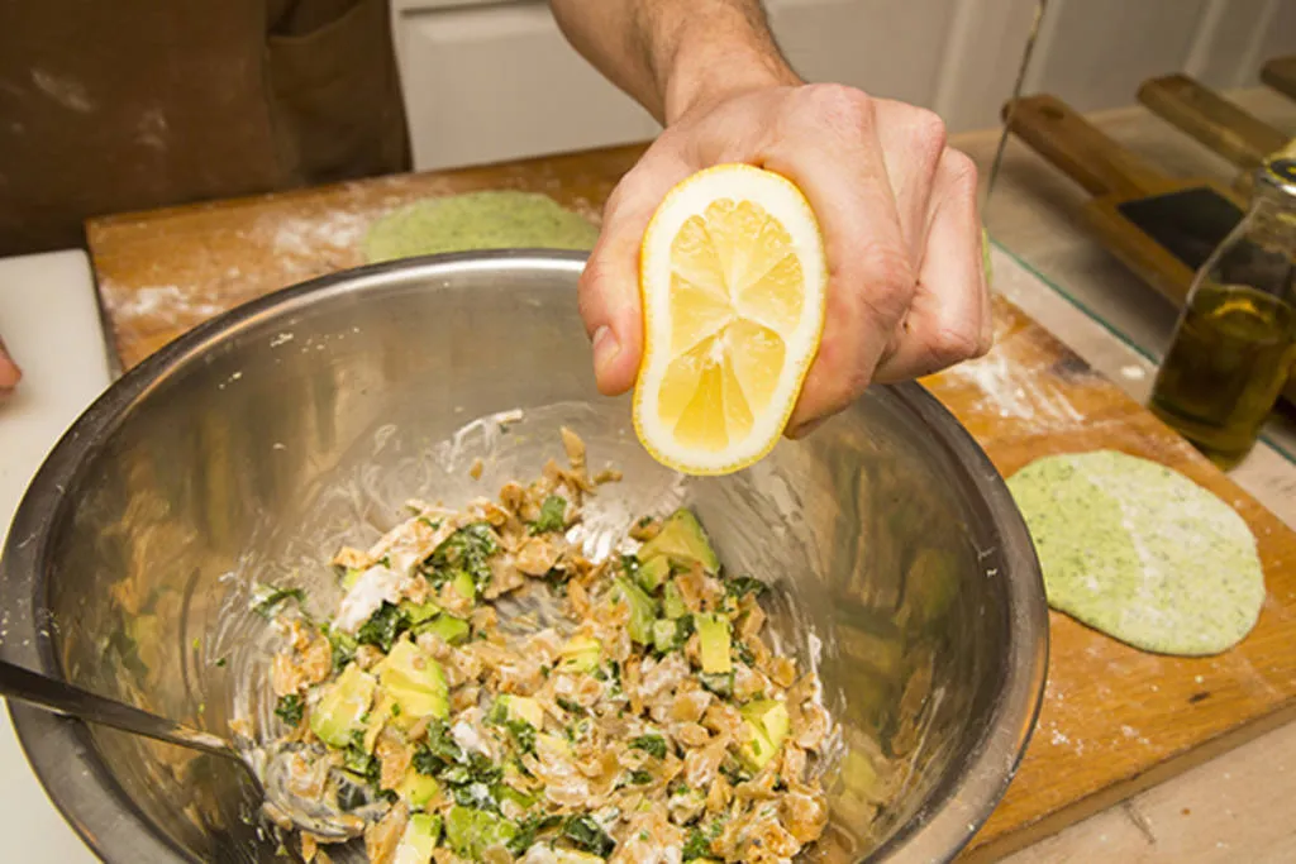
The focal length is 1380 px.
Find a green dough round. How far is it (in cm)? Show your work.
Pixel: (1140, 552)
Endpoints: (1014, 475), (1254, 623)
Span in the image = √((1254 - 1014)² + (623 - 475)²) = 282 px
Actual span ≈ 9.5 cm
Depth = focal length · actual span / span in the image = 1380 · 9.5 / 282 = 46.5 cm
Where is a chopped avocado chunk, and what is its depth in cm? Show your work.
Pixel: (342, 706)
Endpoints: (323, 741), (363, 671)
Span in the image = √((363 - 323)² + (741 - 671)²) = 81 px
Actual span ≈ 2.4 cm
Depth = focal length · actual span / span in the image = 1380 · 2.4 / 81 = 40.9 cm
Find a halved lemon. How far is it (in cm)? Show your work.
Pixel: (727, 318)
Endpoints: (701, 473), (751, 167)
Span in the image = √((751 - 701)² + (473 - 167)²) = 310 px
Actual span ≈ 7.5 cm
Depth = focal length · actual span / span in the image = 1380 · 7.5 / 310 = 33.4 cm
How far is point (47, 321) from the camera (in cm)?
52.5
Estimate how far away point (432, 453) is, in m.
0.47
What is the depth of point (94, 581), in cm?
36.3
